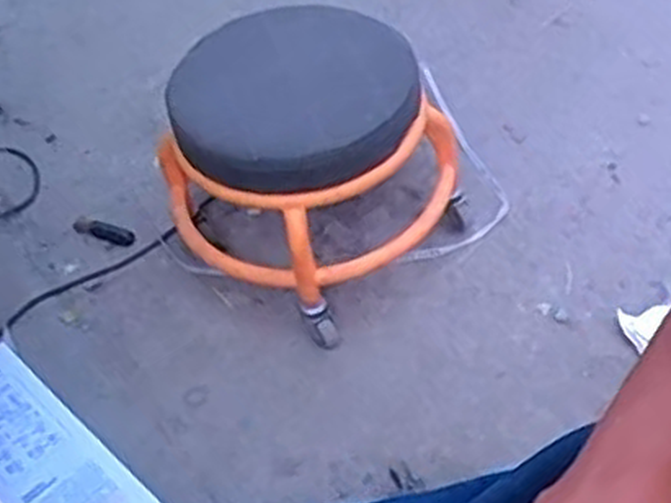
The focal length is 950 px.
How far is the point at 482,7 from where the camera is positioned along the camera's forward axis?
1.421 m

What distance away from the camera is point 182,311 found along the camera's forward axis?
1.085m

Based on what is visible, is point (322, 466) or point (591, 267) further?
point (591, 267)

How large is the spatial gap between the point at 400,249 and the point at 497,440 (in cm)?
22.4

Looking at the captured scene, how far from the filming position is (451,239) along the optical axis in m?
1.122

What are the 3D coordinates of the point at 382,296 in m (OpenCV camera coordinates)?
(0.054, 0.051, 1.083)

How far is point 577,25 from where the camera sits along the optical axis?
1.409 meters

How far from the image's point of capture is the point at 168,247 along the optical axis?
3.769 feet

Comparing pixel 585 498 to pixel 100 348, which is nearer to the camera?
pixel 585 498

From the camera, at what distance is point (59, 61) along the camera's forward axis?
1347 millimetres

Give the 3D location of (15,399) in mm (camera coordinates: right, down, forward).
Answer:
(-316, 146, 963)

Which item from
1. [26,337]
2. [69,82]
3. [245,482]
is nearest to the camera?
[245,482]

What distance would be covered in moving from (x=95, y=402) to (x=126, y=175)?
1.178 feet

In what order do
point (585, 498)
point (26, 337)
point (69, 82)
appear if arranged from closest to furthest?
point (585, 498) → point (26, 337) → point (69, 82)

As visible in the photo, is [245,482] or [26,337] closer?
[245,482]

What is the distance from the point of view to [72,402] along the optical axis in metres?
0.976

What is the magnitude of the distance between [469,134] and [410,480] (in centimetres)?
49.3

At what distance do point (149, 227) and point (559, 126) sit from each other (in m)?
0.541

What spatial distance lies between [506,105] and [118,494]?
0.707 m

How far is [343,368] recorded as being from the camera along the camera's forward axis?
1025mm

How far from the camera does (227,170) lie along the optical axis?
925mm

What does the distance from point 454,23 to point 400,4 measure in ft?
0.316

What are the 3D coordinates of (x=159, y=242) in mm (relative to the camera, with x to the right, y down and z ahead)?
(-211, -11, 1156)
